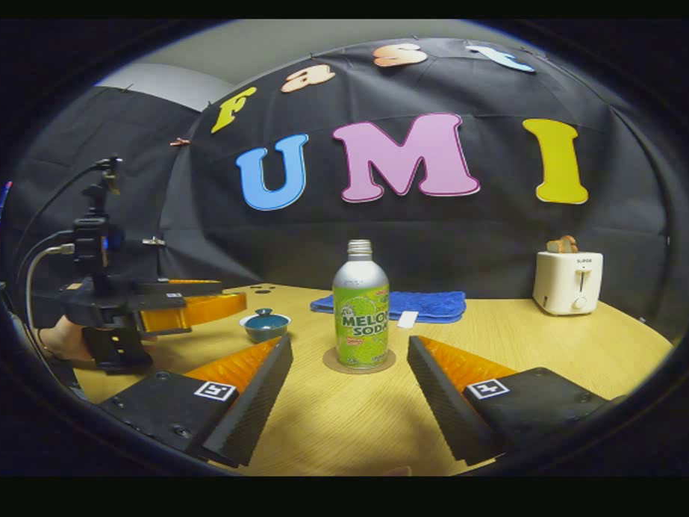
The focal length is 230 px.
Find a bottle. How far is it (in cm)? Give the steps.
Position in the image: (361, 305)
Opposite edges: (333, 304), (389, 304)
Size in the image = 389 - 333 = 56 px
True size: about 6.2 cm
Distance from the camera = focal length * true size / size in the image = 230 * 6.2 / 56 = 25.5 cm
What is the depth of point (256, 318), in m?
0.33
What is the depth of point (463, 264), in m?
0.53
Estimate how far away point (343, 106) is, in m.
0.49
